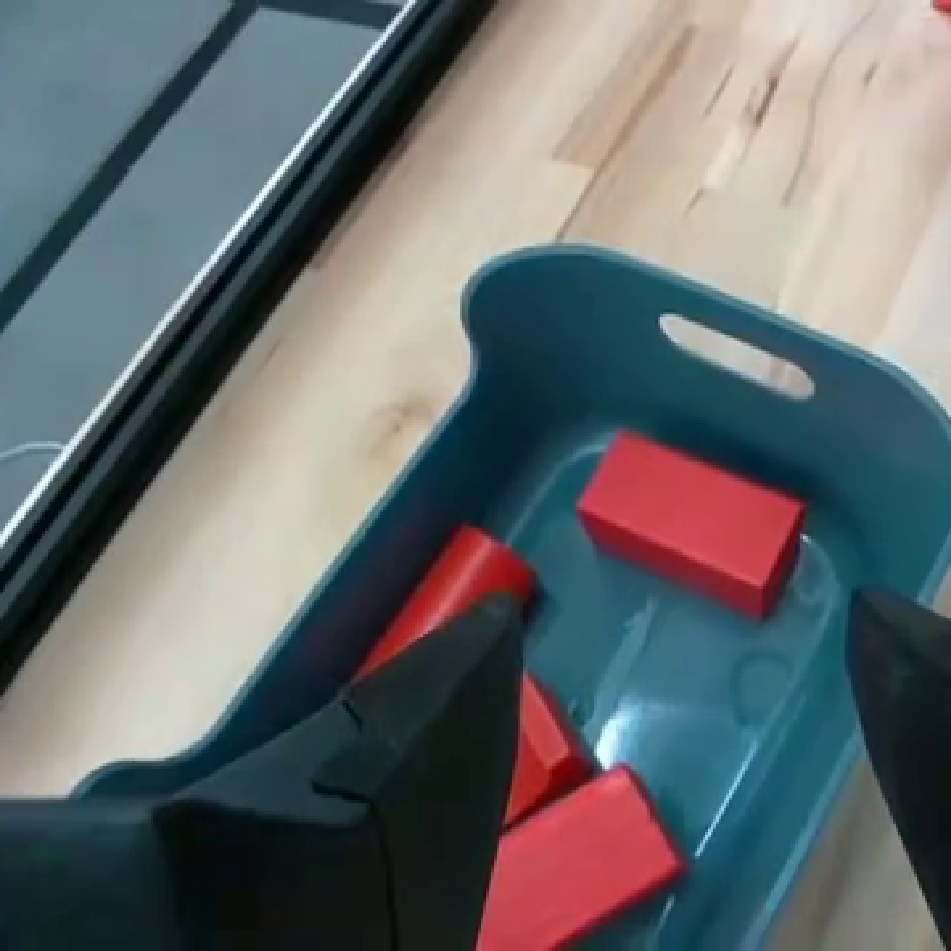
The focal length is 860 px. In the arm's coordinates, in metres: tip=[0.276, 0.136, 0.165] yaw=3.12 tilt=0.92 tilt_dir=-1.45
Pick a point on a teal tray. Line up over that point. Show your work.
Teal tray: pixel (912, 463)
Spot straight below the gripper: (745, 832)
Gap right in the picture ≈ 0.050 m
Gap up in the picture ≈ 0.073 m
Picture right, in the arm's axes = (cos(yaw), sin(yaw)) = (cos(3.12), sin(3.12)) = (-1.000, 0.022)
Picture up, in the arm's axes = (-sin(yaw), cos(yaw)) = (-0.022, -1.000)
Move = gap right × picture right + gap up × picture up = 0.050 × (-1.000, 0.022) + 0.073 × (-0.022, -1.000) = (-0.052, -0.072) m
Goal = tip + move = (0.276, 0.136) + (-0.052, -0.072) = (0.224, 0.064) m
Distance to move = √((-0.052)² + (-0.072)²) = 0.089 m
Lined up to begin with (within 0.02 m)? 0.089 ≥ 0.02, so no
